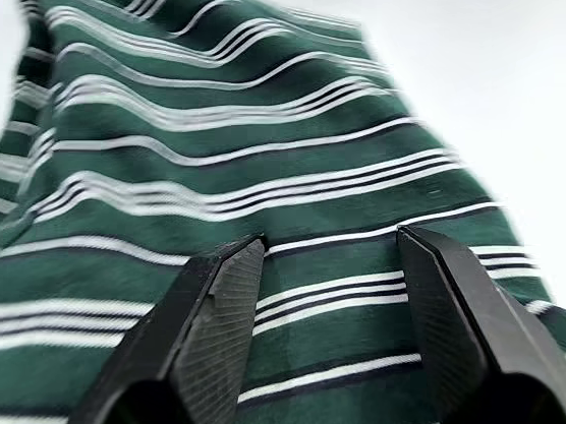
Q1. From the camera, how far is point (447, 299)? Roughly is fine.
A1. 0.06 metres

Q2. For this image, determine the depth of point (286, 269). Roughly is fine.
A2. 0.10 metres

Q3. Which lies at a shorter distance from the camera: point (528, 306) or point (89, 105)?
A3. point (528, 306)

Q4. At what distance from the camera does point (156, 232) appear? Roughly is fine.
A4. 0.10 metres

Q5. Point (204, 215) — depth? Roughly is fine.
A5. 0.11 metres

